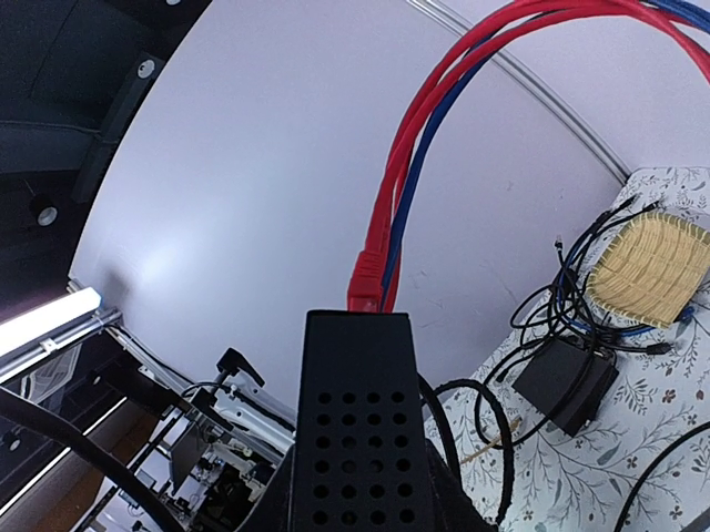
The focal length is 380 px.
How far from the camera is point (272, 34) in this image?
2.167 feet

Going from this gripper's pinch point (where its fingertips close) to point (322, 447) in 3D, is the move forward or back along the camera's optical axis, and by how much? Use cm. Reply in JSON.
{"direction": "back", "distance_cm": 2.3}

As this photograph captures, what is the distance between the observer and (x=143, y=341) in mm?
844

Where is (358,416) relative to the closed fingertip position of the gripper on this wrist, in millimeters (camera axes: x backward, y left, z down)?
(18, 1, -20)

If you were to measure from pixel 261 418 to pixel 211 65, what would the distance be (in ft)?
2.251

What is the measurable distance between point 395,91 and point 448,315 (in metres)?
0.458

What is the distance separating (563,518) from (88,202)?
353.5 cm

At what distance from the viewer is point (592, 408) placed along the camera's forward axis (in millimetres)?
371

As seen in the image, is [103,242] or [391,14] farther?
[103,242]

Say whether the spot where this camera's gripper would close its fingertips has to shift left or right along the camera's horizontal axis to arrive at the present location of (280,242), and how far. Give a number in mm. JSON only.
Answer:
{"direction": "left", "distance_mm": 156}

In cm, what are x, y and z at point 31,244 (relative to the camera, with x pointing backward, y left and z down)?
(-235.4, 273.2, -16.6)

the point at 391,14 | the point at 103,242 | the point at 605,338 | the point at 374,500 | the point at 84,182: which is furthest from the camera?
the point at 84,182

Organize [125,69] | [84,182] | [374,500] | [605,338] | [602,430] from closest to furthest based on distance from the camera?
[374,500], [602,430], [605,338], [84,182], [125,69]

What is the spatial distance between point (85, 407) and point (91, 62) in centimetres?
414.8

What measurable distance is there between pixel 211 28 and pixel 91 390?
4.968 m

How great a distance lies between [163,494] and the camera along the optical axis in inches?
108.72

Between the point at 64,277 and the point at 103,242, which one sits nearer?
the point at 103,242

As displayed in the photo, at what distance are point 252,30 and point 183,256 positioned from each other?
509 mm

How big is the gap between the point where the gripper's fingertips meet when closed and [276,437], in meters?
0.333

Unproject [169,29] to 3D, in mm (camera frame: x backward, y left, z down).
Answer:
(-2558, 1626, -2034)

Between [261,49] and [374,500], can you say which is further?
[261,49]

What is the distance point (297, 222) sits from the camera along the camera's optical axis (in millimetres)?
740

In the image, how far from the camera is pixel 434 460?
0.251 ft

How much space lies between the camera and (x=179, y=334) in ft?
2.698

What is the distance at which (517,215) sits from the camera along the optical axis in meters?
0.701

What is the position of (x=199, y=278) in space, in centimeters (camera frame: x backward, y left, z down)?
(-78.5, 34.8, 3.2)

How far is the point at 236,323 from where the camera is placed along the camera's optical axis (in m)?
0.798
